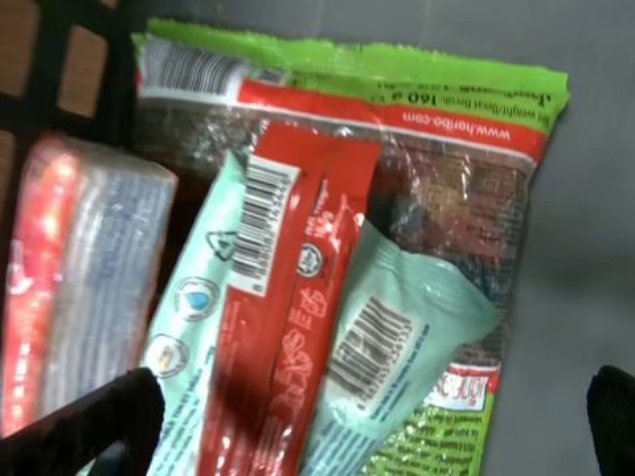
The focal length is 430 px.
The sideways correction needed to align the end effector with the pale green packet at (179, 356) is 5cm to the left.
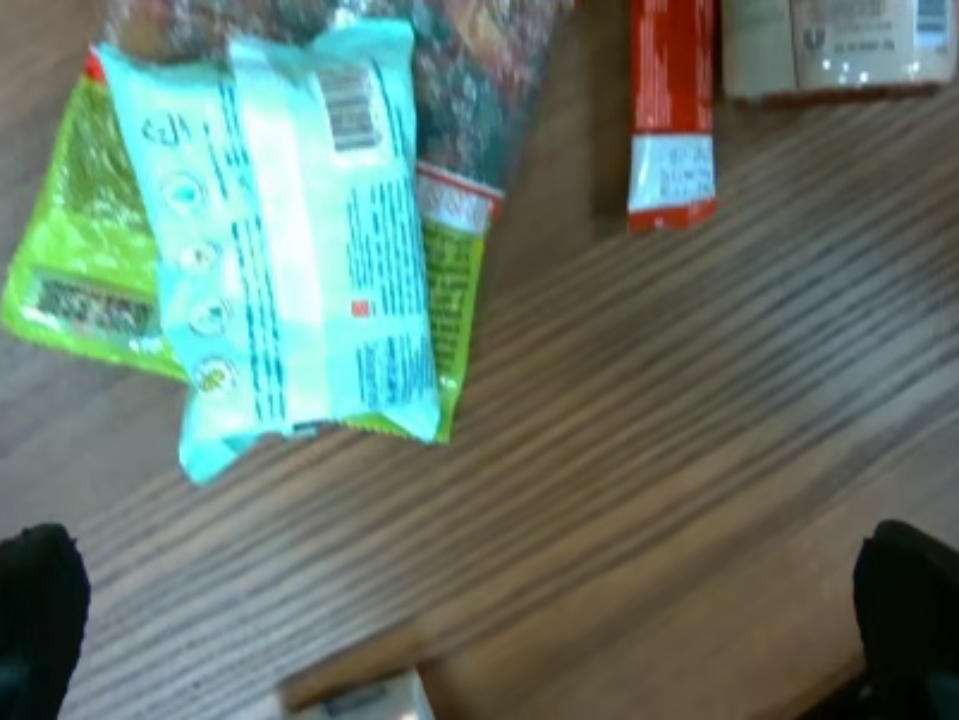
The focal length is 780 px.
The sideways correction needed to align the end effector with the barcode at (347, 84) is 3cm to the left.
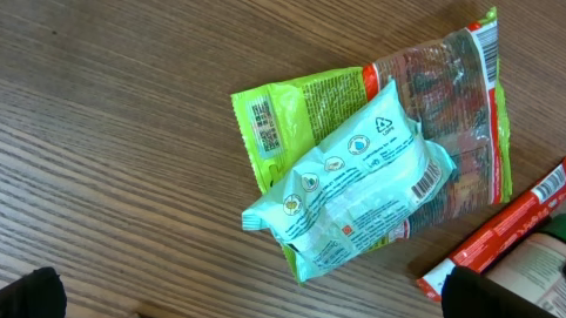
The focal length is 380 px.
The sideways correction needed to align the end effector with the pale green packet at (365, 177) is 7cm to the right.
